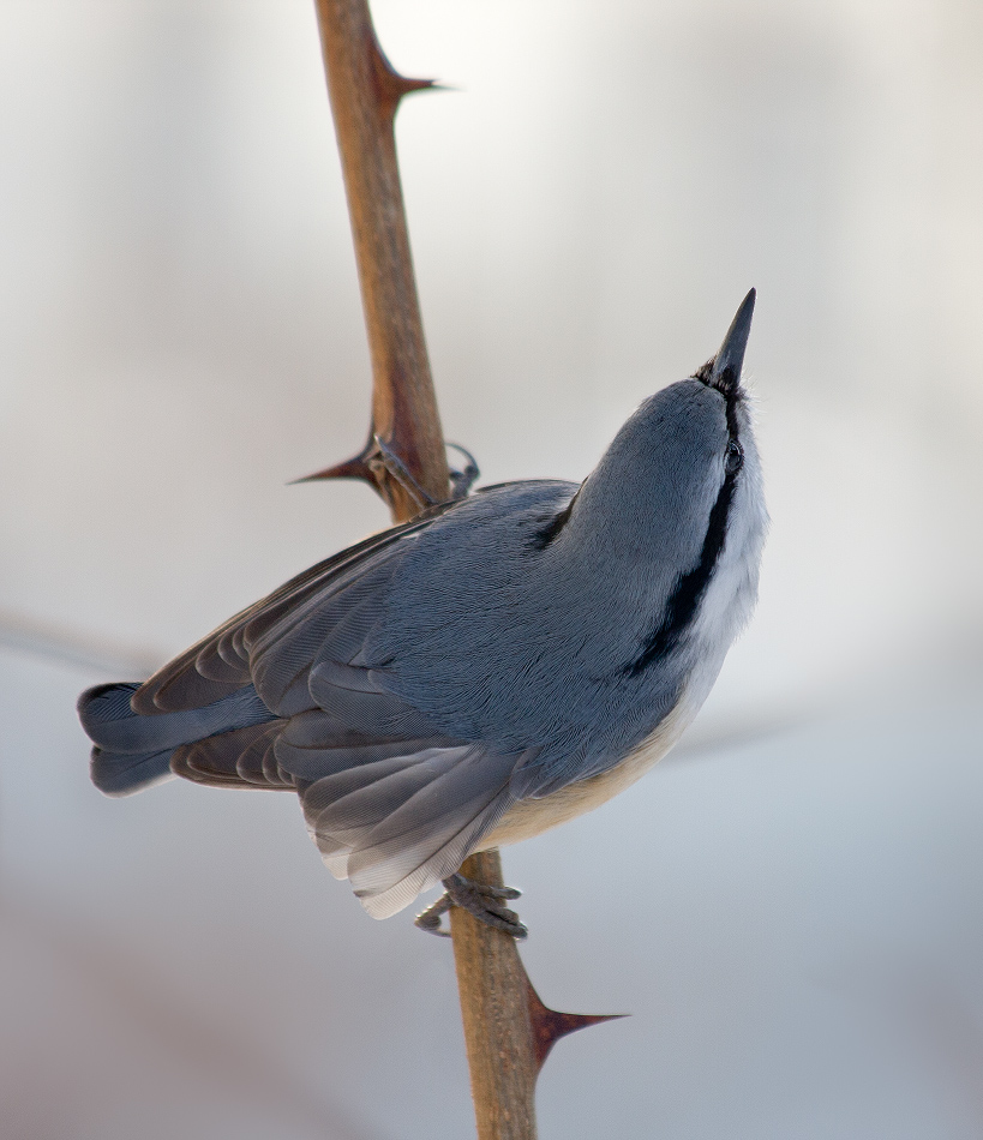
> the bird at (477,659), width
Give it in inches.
The bird at (477,659) is roughly 2.0 in across.
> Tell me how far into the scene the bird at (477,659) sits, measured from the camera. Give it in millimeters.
The distance from the camera to the bird at (477,659) is 261 mm.
